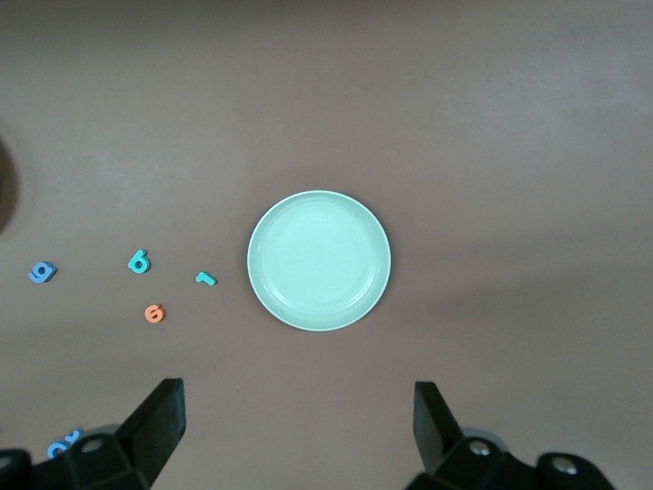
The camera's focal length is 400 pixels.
Does a 16 cm opening suffice to grasp the mint green plate across its width? Yes or no? -> no
Please report the distance between the lens and the mint green plate. (in cm) -> 57.1
